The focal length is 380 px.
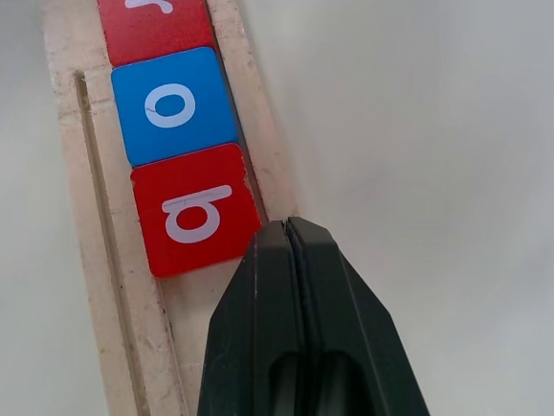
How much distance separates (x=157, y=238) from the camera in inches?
3.66

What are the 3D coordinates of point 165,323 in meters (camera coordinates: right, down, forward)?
(-0.030, 0.031, 0.102)

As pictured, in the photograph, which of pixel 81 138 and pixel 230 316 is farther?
pixel 81 138

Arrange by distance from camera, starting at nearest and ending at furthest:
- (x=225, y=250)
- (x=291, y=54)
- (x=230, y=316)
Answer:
(x=230, y=316), (x=225, y=250), (x=291, y=54)

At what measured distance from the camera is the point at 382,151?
0.120m

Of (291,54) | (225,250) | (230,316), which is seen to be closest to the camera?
(230,316)

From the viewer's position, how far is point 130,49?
0.106 metres

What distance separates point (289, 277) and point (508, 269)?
8.2 centimetres

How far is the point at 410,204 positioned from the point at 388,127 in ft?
0.086

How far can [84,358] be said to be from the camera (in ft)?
0.322

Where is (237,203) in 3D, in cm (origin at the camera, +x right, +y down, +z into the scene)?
(-1.0, -0.1, 9.6)

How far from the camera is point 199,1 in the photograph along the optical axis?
0.362 feet

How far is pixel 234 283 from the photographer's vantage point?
7.2 cm

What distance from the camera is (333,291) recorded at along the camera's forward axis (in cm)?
6.5

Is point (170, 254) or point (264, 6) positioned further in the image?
point (264, 6)

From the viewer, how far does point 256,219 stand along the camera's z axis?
9.5 cm

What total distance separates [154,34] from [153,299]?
7.5cm

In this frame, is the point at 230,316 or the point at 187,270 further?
the point at 187,270

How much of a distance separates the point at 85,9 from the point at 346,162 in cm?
9.6

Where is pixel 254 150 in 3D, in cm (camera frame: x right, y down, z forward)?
(-0.7, -1.6, 10.9)

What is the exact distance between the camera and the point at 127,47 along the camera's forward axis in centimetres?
10.6

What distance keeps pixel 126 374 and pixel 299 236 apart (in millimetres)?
58

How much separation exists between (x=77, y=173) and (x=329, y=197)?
0.243ft
